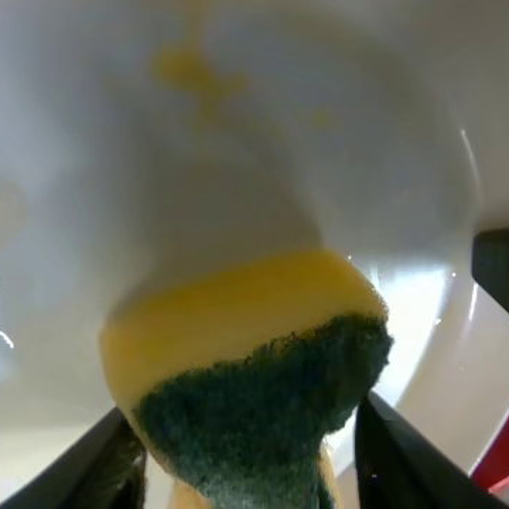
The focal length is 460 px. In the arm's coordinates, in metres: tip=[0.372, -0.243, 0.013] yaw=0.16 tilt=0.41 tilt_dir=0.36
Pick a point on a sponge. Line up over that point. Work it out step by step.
Sponge: pixel (253, 376)
Where the gripper would land: (250, 417)
Gap right in the picture ≈ -0.006 m
Gap up in the picture ≈ 0.022 m
Picture right, in the arm's axes = (cos(yaw), sin(yaw)) = (cos(0.16), sin(0.16)) = (0.987, 0.159)
Picture up, in the arm's axes = (-sin(yaw), cos(yaw)) = (-0.159, 0.987)
Move = gap right × picture right + gap up × picture up = -0.006 × (0.987, 0.159) + 0.022 × (-0.159, 0.987) = (-0.009, 0.021) m
Target = tip + move = (0.372, -0.243) + (-0.009, 0.021) = (0.363, -0.222) m
Distance to move = √((-0.009)² + 0.021²) = 0.023 m
Already lined up (within 0.02 m)? 0.023 ≥ 0.02, so no
